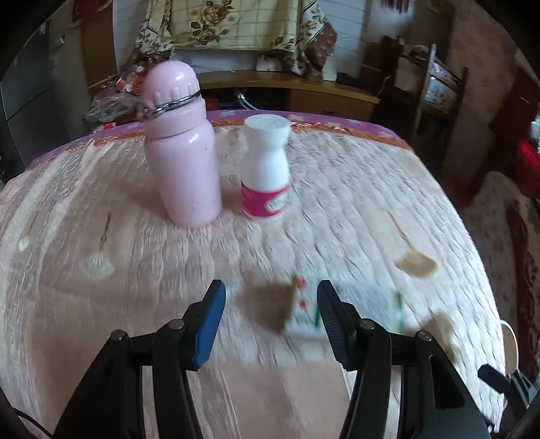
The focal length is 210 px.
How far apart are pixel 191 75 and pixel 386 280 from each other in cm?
26.4

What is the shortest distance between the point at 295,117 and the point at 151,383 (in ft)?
1.75

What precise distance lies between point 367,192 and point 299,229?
0.432ft

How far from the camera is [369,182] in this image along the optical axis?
0.961ft

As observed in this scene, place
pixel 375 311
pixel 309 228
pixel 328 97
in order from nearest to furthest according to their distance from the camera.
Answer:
1. pixel 375 311
2. pixel 309 228
3. pixel 328 97

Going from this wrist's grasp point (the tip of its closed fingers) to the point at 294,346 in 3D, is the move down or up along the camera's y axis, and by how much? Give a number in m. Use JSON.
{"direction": "down", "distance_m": 0.059}

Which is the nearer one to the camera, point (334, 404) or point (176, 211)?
point (334, 404)

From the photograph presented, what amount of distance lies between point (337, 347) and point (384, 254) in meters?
0.17

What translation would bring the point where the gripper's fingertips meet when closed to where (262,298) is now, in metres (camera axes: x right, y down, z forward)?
(-0.006, 0.024, 0.046)

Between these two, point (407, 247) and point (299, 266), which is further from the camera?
point (407, 247)

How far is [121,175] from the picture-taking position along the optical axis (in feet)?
0.92

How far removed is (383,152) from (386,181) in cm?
11.5

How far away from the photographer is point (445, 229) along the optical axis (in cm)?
24.5

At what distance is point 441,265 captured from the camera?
20.4cm

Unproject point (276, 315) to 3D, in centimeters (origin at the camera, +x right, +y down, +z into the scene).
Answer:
(0.6, 7.1, 16.8)

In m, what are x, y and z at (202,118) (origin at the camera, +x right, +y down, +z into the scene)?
(-0.056, -0.094, 0.148)

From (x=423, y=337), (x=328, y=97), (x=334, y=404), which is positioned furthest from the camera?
(x=328, y=97)

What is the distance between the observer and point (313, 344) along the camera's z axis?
0.500ft

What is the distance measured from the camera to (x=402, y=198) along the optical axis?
0.28m

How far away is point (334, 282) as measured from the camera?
0.19m

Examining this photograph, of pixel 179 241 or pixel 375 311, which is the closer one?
pixel 375 311

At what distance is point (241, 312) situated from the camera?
6.61 inches

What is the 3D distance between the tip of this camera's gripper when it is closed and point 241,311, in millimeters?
56

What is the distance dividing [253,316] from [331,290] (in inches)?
3.51

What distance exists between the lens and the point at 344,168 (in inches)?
12.19

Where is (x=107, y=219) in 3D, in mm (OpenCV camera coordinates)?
(-223, -17, 221)

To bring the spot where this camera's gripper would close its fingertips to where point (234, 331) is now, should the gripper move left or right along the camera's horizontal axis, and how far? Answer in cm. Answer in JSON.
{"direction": "left", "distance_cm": 2.9}
